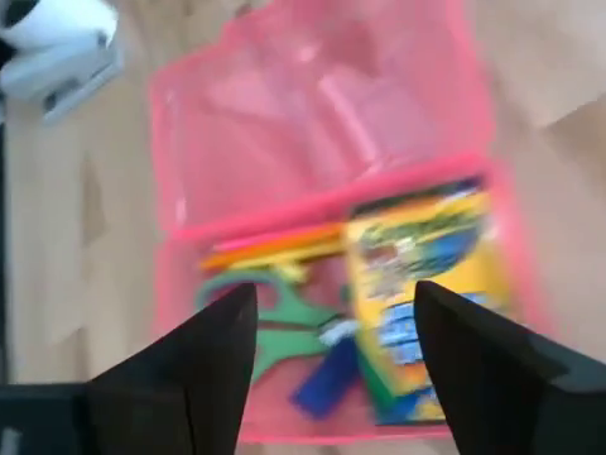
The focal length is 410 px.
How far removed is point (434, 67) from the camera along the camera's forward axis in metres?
0.257

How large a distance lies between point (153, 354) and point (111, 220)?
1.041ft

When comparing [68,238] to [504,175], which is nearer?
[504,175]

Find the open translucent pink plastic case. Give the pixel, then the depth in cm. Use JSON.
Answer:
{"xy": [320, 152], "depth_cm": 27.6}

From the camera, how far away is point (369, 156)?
0.850 feet

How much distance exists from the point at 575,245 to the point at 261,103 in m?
0.226

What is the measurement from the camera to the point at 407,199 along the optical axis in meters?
0.209

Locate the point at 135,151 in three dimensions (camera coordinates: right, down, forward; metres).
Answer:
(-0.149, -0.068, 0.362)

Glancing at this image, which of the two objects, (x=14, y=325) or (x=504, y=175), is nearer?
(x=504, y=175)

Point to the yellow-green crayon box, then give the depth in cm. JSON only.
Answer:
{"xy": [393, 272], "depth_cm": 19.8}

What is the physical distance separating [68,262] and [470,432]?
0.367 meters

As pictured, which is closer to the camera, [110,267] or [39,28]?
[110,267]

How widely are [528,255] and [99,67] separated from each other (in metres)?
0.418

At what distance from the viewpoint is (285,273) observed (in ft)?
0.824

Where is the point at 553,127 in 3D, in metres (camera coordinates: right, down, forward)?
(0.133, -0.053, 0.216)

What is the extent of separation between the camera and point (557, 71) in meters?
0.223

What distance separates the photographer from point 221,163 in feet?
1.024

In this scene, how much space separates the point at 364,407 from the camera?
215 mm

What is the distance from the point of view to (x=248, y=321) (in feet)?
0.291
